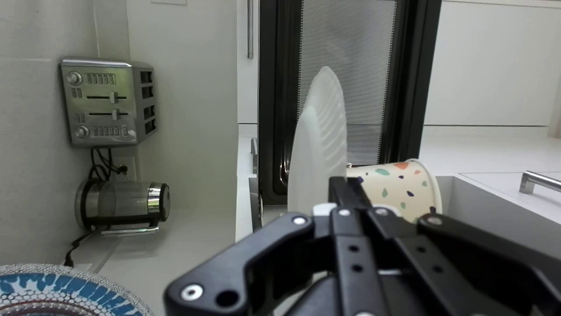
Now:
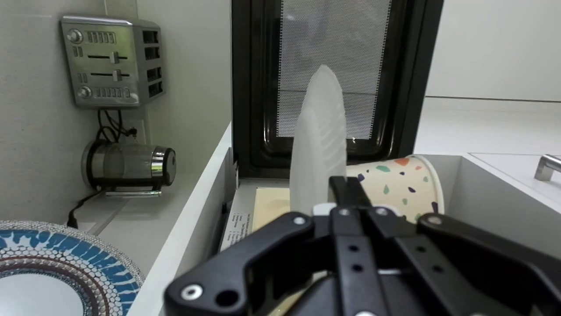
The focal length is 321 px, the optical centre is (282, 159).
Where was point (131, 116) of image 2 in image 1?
[122, 154]
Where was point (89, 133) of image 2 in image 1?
[82, 172]
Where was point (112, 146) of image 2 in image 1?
[106, 184]
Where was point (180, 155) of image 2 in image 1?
[173, 190]
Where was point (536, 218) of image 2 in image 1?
[527, 225]
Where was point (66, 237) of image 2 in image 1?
[72, 278]
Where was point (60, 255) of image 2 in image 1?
[69, 297]
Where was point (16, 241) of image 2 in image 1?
[23, 285]
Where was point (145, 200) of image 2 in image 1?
[140, 238]
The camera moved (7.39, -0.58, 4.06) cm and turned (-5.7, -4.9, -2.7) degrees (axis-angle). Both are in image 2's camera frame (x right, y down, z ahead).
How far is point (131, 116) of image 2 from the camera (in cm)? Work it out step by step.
In image 1: (122, 154)
Lens distortion: small
Corrected for the turn = (122, 154) rotated by (5.7, 4.9, 2.7) degrees = (155, 116)
Disparity in x = 155 − 131 = 24 px
Pixels from centre = 155 − 282 = -127 px
Depth = (focal length × move right − pixels from centre × move ahead) ÷ disparity = (321 × 7.39 − (-127) × 4.06) ÷ 24 = (2372.19 − (-515.62)) ÷ 24 = 2887.81 ÷ 24 = 120.3 cm
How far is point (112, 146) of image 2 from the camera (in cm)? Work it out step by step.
In image 1: (106, 184)
Lens distortion: small
Corrected for the turn = (106, 184) rotated by (5.7, 4.9, 2.7) degrees = (140, 144)
Disparity in x = 140 − 112 = 28 px
Pixels from centre = 140 − 282 = -142 px
Depth = (focal length × move right − pixels from centre × move ahead) ÷ disparity = (321 × 7.39 − (-142) × 4.06) ÷ 28 = (2372.19 − (-576.52)) ÷ 28 = 2948.71 ÷ 28 = 105.3 cm
